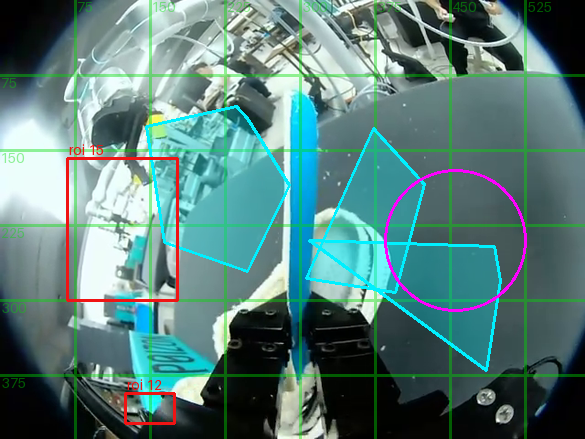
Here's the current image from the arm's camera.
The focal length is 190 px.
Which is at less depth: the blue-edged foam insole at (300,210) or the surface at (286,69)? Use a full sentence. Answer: The blue-edged foam insole at (300,210) and the surface at (286,69) differ in depth, and the closer of them is the blue-edged foam insole at (300,210).
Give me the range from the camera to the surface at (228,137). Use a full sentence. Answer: The distance from the camera to the surface at (228,137) is 6 feet.
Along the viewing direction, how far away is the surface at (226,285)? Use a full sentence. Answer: The depth of the surface at (226,285) is 1 foot.
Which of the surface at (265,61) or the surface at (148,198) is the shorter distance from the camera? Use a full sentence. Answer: The surface at (265,61) and the surface at (148,198) differ in depth, and the closer of them is the surface at (265,61).
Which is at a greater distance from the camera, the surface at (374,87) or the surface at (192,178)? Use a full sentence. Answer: Comparing the surface at (374,87) with the surface at (192,178), the object at greater depth is the surface at (192,178).
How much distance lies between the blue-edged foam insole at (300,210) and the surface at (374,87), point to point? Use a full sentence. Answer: The distance from the blue-edged foam insole at (300,210) to the surface at (374,87) is 3 feet.
